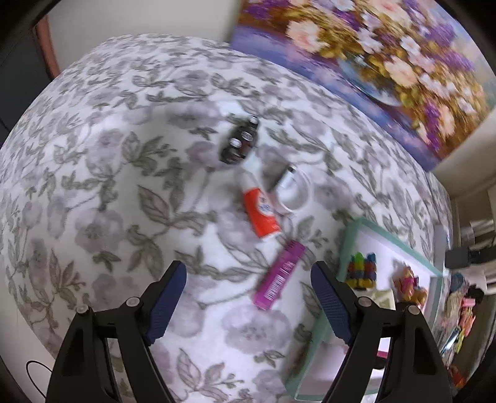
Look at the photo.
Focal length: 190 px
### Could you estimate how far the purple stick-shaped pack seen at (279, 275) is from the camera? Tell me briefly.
Approximately 0.184 m.

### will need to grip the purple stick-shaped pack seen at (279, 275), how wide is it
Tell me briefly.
Just about 0.023 m.

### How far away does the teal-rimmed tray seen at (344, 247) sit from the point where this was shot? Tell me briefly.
About 0.205 m.

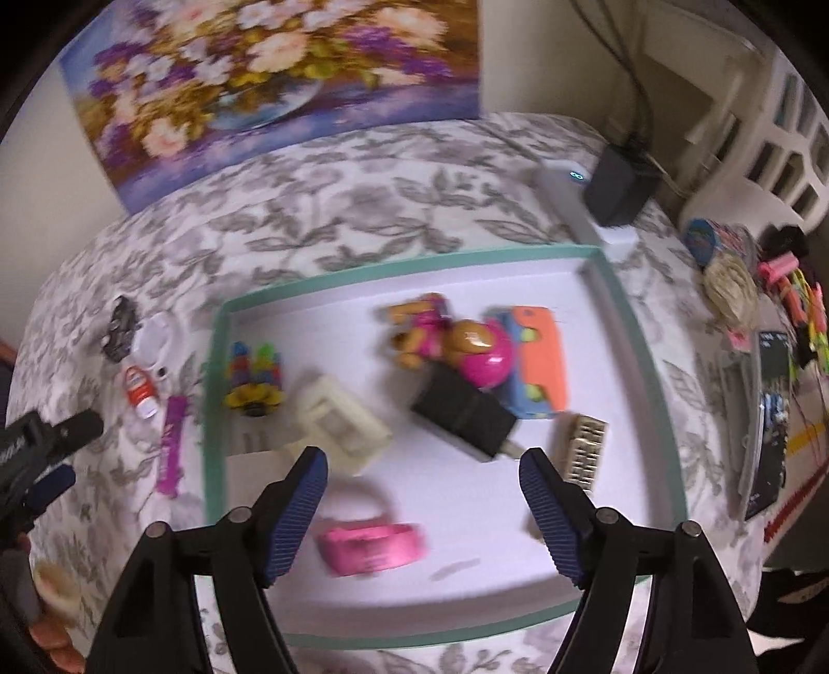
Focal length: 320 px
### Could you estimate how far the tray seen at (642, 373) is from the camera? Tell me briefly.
Approximately 0.180 m.

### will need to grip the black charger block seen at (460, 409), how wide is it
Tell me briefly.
Just about 0.027 m.

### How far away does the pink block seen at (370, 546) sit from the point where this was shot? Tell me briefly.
About 0.151 m.

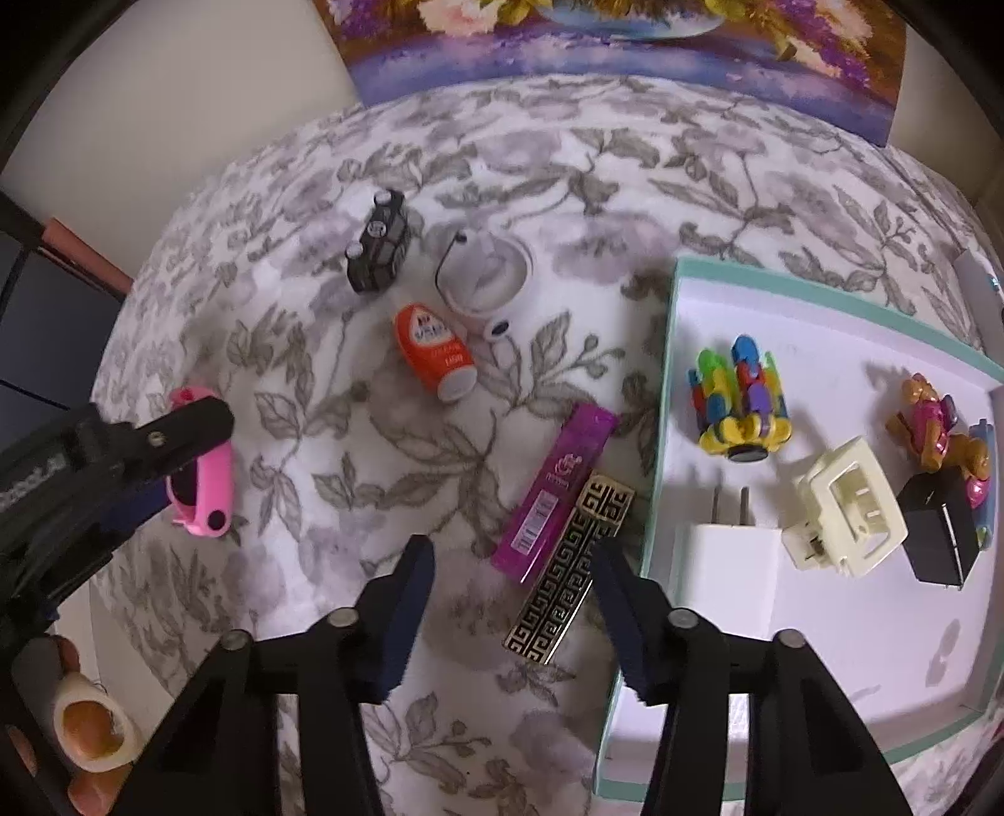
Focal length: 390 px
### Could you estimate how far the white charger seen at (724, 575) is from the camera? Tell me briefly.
Approximately 0.114 m.

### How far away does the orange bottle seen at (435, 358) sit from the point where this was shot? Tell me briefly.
About 0.169 m.

